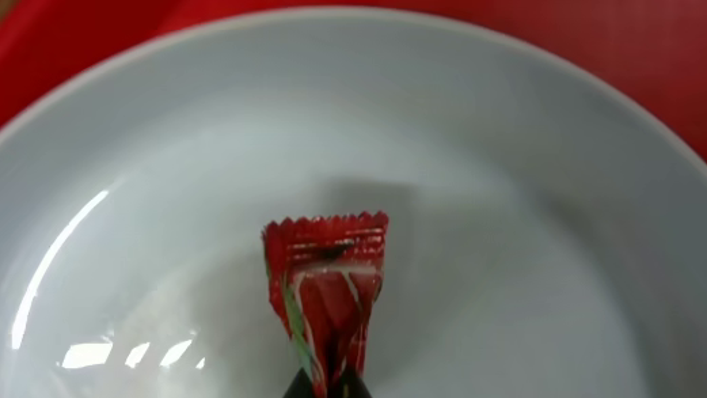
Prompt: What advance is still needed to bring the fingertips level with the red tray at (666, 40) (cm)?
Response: 3.0 centimetres

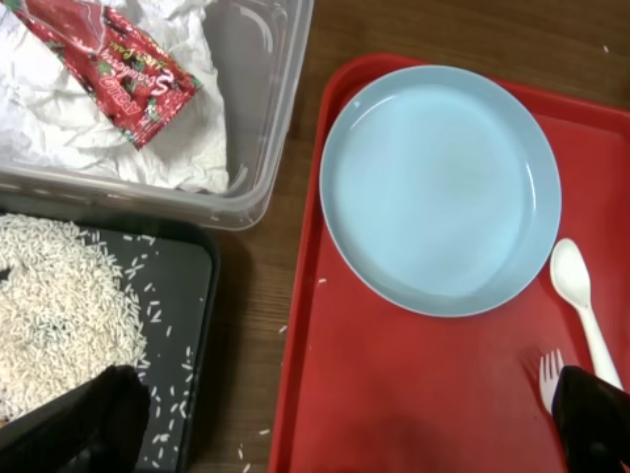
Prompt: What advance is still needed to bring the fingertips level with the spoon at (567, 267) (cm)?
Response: 21.6 centimetres

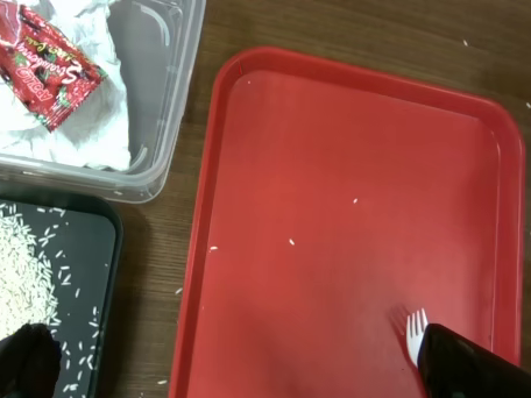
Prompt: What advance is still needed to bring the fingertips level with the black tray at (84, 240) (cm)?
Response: 17.5 centimetres

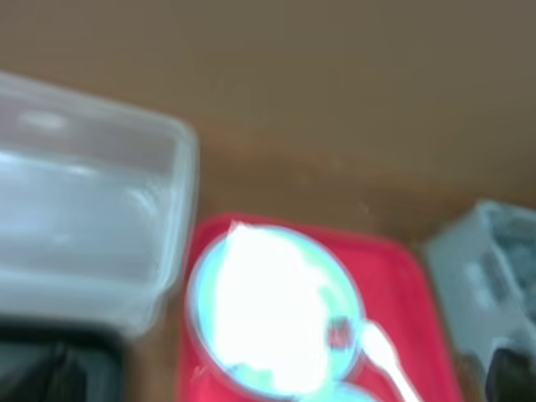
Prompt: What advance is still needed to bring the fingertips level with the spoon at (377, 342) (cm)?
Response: 28.0 centimetres

